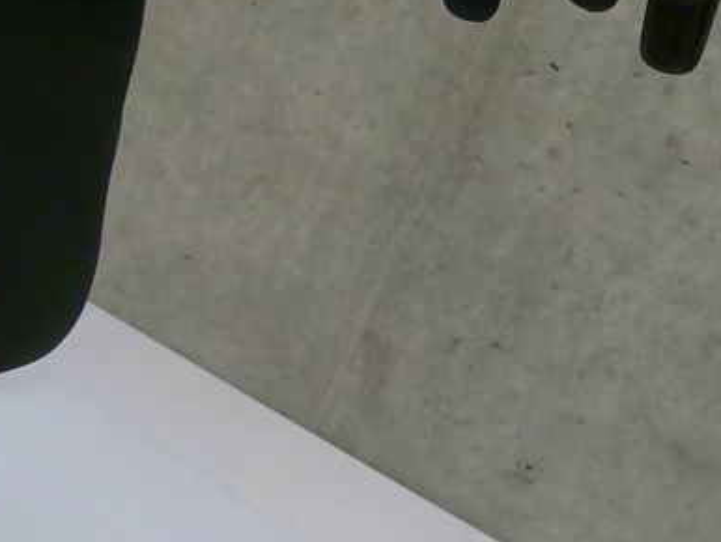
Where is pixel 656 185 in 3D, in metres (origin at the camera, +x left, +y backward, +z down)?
(-0.262, -0.626, -0.075)

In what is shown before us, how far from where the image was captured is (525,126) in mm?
672

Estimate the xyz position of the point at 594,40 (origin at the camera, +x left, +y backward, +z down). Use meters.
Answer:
(-0.212, -0.645, -0.209)

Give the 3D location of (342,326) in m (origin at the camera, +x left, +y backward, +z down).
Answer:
(0.016, -0.751, 0.055)

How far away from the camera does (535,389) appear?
67.4 cm

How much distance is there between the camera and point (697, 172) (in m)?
0.612

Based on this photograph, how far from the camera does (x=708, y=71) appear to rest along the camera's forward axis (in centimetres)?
60.6

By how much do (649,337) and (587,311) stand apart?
0.193 feet

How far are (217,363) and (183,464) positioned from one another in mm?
191

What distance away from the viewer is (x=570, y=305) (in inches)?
25.94

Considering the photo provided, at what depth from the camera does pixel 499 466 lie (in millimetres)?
689

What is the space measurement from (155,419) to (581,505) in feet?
1.292

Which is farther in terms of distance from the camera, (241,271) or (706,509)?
(241,271)

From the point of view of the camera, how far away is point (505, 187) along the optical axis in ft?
2.235

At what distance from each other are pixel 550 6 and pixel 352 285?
32.6 cm

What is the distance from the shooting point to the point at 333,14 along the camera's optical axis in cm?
74.8

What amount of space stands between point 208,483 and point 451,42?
45.2 centimetres

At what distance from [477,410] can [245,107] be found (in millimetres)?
393

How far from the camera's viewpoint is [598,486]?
652 mm
